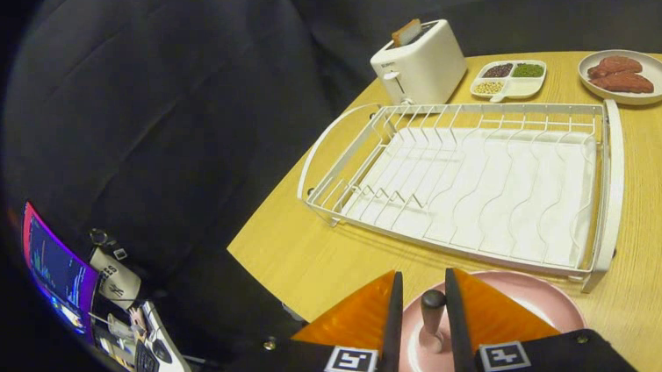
Report the depth value at the white toaster at x=420, y=64. Use cm. Reply in plain English.
Answer: Its depth is about 47.2 cm.
Report the depth value at the white dish rack at x=467, y=185. Use cm. Reply in plain English.
Answer: Its depth is about 36.6 cm.
Report the depth value at the spot at pixel x=364, y=296. Use cm. Reply in plain English.
Answer: Its depth is about 12.2 cm.
Report the depth value at the divided snack dish at x=510, y=78. Use cm. Reply in plain English.
Answer: Its depth is about 48.0 cm.
Report the depth value at the pink plate at x=545, y=303. Use cm. Reply in plain English.
Answer: Its depth is about 20.2 cm.
Report the depth value at the spot at pixel x=295, y=307. Use cm. Reply in plain English.
Answer: Its depth is about 38.7 cm.
